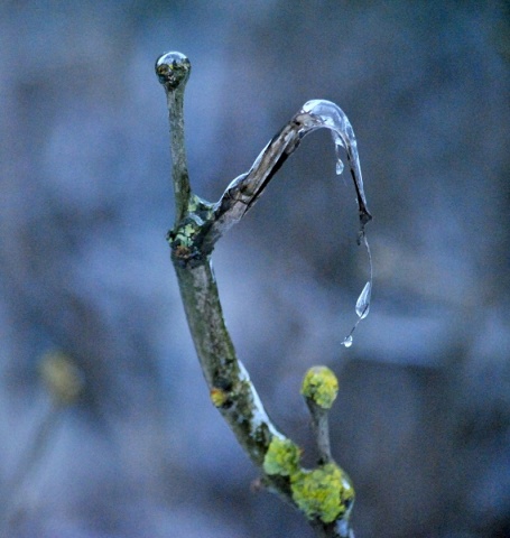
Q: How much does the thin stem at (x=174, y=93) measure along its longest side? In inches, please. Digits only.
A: 0.8
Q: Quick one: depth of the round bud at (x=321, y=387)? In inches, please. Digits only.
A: 5.3
